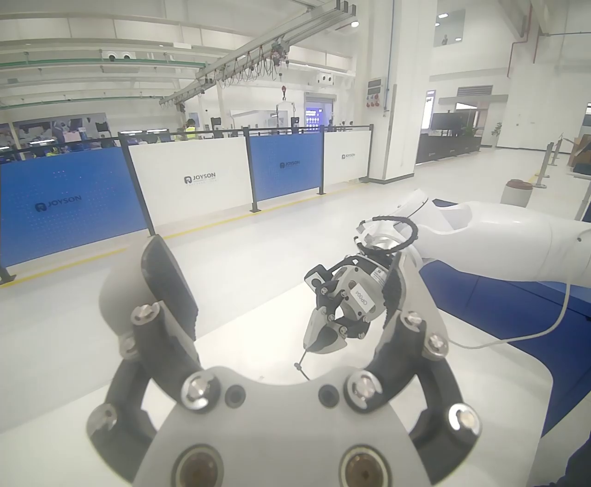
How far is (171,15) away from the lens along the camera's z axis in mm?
3526

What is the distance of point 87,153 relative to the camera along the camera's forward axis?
2109mm

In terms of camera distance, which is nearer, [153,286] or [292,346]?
[153,286]

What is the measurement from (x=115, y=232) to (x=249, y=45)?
14.871 feet

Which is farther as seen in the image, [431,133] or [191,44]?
[431,133]

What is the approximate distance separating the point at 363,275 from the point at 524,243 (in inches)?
7.97

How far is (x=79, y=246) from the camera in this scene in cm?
236.3

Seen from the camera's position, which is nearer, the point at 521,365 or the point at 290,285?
the point at 521,365

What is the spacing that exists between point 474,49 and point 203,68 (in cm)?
616.2

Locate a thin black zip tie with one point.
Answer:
(298, 364)

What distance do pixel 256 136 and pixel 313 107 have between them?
2964 mm

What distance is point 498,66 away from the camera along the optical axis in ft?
14.27

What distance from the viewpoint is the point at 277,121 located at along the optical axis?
15.201 feet

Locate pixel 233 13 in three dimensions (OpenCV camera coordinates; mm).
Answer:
(-1039, -4443, 3970)

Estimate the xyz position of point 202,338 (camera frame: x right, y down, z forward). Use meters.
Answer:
(-0.208, 0.236, 0.539)

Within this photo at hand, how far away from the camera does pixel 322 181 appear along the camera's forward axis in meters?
4.09

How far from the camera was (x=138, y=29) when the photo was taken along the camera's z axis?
12.172 ft

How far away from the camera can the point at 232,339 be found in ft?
1.77
